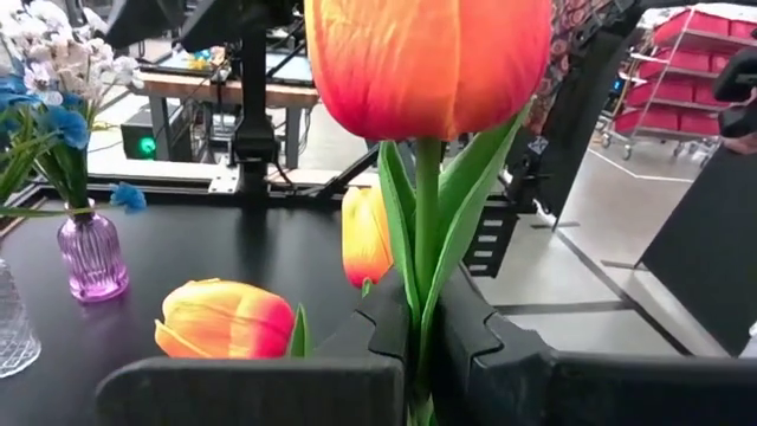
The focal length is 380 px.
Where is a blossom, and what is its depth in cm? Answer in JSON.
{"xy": [127, 197], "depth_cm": 35.5}
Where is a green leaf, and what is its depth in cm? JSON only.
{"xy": [398, 193], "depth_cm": 9.0}
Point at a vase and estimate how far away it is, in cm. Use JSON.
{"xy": [88, 234], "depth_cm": 46.3}
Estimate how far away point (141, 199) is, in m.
0.361
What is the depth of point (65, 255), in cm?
46.6
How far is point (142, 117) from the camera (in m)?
2.043
